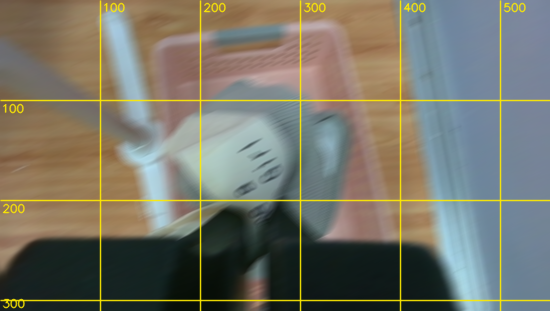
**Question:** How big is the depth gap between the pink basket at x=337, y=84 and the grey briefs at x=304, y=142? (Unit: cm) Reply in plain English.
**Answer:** Depth-wise, the pink basket at x=337, y=84 exceeds the grey briefs at x=304, y=142 by 20.8 cm.

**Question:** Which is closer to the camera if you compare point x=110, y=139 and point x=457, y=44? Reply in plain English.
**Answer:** Of point x=457, y=44 and point x=110, y=139, the one nearer the lens is point x=110, y=139.

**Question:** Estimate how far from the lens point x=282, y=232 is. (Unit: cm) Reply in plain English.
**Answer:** Point x=282, y=232 lies at roughly 8.3 cm from the camera.

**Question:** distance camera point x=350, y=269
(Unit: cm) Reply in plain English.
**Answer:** Along the camera's viewing axis, point x=350, y=269 is 3.1 cm out.

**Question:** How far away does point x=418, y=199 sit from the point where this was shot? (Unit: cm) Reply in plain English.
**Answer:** From where the picture was taken, point x=418, y=199 is about 37.5 cm away.

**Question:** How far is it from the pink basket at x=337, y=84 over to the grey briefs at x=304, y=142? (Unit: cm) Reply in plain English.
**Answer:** The direct distance between the pink basket at x=337, y=84 and the grey briefs at x=304, y=142 works out to 23.2 cm.

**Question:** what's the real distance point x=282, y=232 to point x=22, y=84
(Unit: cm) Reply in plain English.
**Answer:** The actual distance between point x=282, y=232 and point x=22, y=84 is close to 17.4 cm.

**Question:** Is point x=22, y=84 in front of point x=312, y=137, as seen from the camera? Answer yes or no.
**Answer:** No

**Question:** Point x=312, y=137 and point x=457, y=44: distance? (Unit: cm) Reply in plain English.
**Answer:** As the crow flies, point x=312, y=137 to point x=457, y=44 is 44.3 cm.

